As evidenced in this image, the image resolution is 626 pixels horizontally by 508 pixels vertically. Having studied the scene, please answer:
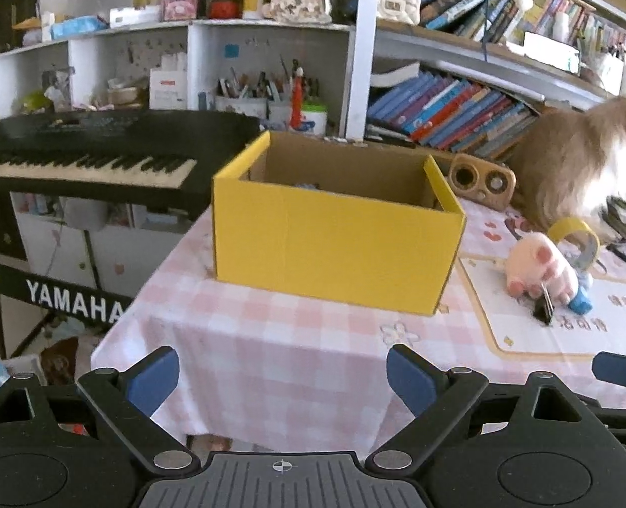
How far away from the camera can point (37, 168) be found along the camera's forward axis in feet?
2.053

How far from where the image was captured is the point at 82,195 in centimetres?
59.6

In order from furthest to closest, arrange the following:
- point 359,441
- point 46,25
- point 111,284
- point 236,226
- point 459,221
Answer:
point 111,284 → point 46,25 → point 359,441 → point 236,226 → point 459,221

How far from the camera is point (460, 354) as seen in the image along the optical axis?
33.5cm

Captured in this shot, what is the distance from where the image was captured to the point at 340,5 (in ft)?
2.358

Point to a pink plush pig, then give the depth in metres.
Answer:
[541,268], 0.394 metres

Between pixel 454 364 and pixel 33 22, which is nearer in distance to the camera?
pixel 454 364

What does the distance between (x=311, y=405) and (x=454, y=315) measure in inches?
7.10

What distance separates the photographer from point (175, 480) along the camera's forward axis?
2.04 inches

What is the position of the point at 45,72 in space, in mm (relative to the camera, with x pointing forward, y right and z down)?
(1017, -983, -696)

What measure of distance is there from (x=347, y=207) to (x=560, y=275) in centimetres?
29.2

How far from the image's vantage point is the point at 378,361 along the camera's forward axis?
0.326 m

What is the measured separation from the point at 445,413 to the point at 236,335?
0.277m

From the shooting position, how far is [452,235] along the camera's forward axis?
329mm

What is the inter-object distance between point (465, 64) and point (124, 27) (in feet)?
2.918

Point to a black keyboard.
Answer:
(83, 155)

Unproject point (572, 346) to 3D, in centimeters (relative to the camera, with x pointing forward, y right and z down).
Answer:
(35.5, 30.8, 10.6)

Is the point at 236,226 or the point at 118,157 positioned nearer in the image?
the point at 236,226

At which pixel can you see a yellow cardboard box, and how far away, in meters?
[333,250], 0.352 meters

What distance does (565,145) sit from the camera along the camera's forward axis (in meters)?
0.618
